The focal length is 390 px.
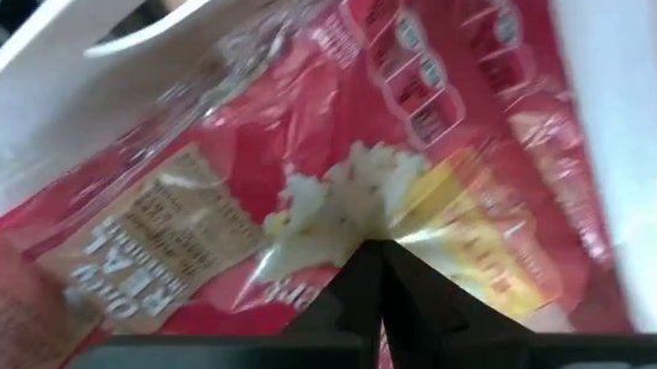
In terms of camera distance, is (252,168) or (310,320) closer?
(310,320)

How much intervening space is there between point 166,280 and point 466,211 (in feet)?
0.265

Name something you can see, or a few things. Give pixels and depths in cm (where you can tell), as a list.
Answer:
- red popcorn bag (314, 175): 9.9 cm
- tray (623, 116)

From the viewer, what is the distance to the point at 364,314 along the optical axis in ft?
0.209

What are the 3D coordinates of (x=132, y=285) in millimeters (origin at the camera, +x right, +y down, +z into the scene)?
(-48, 25, 96)

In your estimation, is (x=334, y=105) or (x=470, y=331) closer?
(x=470, y=331)

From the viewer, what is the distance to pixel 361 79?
0.307 feet

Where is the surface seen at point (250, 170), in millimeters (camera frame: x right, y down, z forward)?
(-19, -3, 96)

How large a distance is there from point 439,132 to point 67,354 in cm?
10.9

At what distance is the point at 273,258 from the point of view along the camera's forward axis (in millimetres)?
104

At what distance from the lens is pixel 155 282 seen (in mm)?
97

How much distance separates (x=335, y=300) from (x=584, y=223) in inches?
3.37

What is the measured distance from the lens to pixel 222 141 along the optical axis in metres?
0.092

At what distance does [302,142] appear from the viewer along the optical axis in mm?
96

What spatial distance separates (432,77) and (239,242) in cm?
6.5

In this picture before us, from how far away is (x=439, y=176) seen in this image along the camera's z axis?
0.334 ft

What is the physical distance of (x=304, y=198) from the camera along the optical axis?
10.0cm
